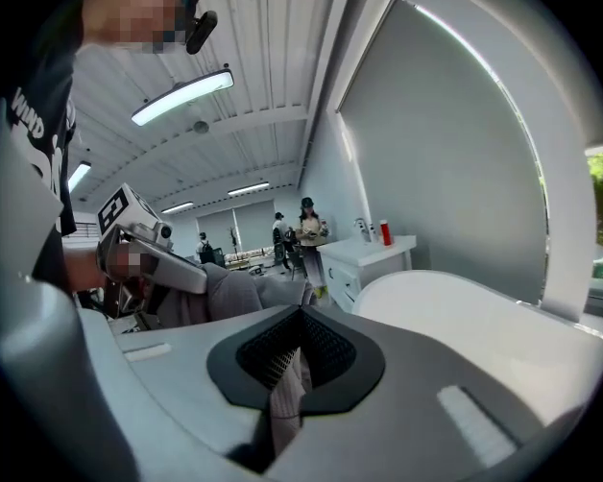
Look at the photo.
The estimated depth of pixel (x=295, y=143) from the camera is 8.8 feet.
When pixel (x=296, y=190) and pixel (x=411, y=277) are compared by camera distance, the farther is pixel (x=296, y=190).
Out of pixel (x=205, y=275) and pixel (x=337, y=223), closest to the camera is pixel (x=205, y=275).
